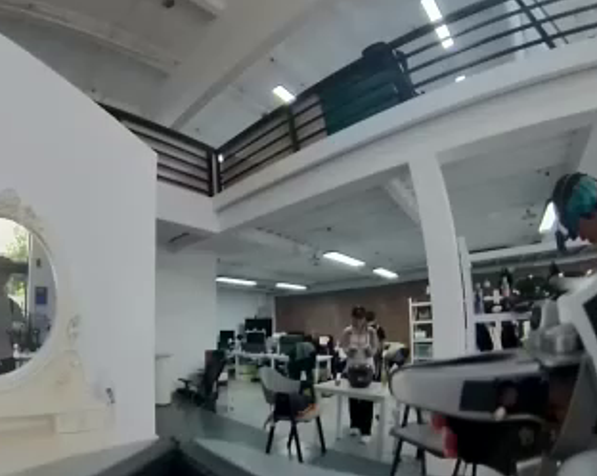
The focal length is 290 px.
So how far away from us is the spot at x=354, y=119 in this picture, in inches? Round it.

I'd estimate 118 inches.

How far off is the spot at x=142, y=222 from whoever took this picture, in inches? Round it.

Somewhere near 46 inches.

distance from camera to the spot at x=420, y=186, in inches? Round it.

The depth is 94 inches.

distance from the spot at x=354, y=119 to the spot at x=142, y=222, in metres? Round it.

2.47 metres

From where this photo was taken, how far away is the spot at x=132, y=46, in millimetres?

Looks like 3886 millimetres.

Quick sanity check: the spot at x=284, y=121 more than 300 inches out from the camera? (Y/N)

N.

